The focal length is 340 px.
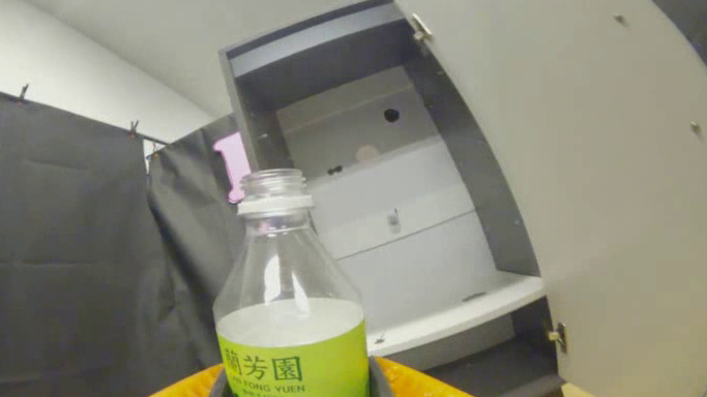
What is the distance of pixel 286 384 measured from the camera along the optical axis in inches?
3.41

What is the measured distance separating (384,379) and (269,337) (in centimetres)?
4.9

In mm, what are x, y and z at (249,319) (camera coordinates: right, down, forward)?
(-31, 45, 95)

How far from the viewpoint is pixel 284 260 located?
0.347 ft

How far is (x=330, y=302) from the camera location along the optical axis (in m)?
0.102

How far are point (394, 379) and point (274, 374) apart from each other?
4.9cm

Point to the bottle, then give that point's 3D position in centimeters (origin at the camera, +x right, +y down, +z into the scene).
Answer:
(293,371), at (-1.6, 6.1, 8.8)

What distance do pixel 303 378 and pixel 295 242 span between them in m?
0.052

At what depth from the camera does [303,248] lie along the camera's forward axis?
110mm

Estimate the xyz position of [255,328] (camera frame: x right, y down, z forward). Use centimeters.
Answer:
(-2.9, 4.7, 9.3)

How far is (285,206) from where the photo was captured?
111mm

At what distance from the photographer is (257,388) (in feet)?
0.289

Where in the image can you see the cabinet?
(395, 225)

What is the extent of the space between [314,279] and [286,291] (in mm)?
10

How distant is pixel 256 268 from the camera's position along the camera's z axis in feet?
0.346

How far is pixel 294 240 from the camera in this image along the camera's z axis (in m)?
0.111
